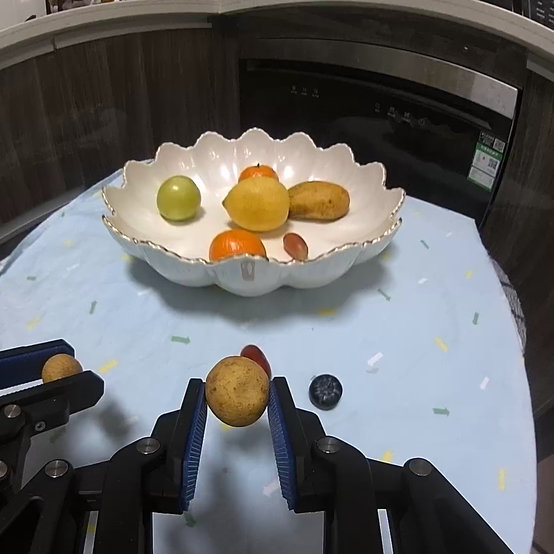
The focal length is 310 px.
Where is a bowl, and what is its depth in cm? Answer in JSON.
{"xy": [252, 275], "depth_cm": 18.9}
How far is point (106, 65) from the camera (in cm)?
42.5
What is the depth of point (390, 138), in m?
0.419
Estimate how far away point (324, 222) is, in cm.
31.1
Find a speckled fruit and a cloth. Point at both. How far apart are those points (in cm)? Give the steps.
Speckled fruit: at (237, 390), depth ≈ 10.8 cm
Cloth: at (407, 312), depth ≈ 22.9 cm
Difference across the image ≈ 14.5 cm
Depth difference = 22.9 - 10.8 = 12.1 cm
Straight-line distance = sqrt(difference across the image^2 + depth difference^2) = sqrt(14.5^2 + 12.1^2) = 18.9 cm
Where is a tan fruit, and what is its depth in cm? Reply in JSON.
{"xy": [61, 368], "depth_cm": 12.3}
